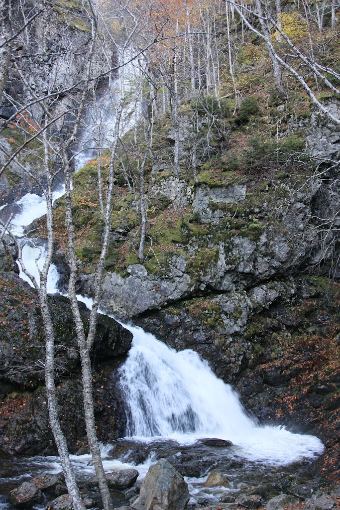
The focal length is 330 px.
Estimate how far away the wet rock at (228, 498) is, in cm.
532.0
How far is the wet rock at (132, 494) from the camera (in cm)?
549.2
